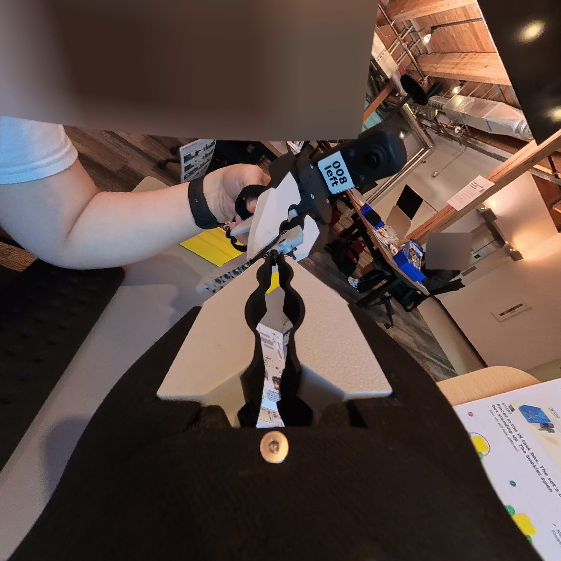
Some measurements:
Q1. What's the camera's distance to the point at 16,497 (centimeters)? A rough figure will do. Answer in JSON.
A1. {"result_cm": 21}

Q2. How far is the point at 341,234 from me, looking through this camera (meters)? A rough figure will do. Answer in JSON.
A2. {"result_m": 3.53}

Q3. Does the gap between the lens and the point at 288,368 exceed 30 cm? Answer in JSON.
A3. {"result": true}

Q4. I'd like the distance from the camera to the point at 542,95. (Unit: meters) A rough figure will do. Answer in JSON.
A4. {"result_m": 2.32}

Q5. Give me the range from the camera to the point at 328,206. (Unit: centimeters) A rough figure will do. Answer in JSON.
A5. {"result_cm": 27}

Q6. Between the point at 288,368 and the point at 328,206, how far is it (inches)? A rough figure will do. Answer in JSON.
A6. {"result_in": 14}

